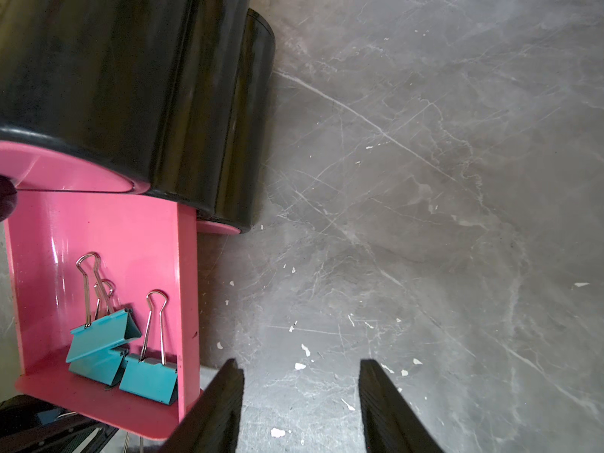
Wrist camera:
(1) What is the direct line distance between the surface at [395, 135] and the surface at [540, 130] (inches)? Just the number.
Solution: 4.5
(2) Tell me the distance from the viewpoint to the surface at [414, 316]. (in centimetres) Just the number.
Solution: 21.2
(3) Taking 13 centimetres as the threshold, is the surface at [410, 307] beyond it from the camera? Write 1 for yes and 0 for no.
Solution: 1
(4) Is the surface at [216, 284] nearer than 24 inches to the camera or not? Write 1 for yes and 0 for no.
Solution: 1
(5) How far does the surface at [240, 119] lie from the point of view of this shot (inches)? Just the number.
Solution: 8.4
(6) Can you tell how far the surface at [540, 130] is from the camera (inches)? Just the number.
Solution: 8.6
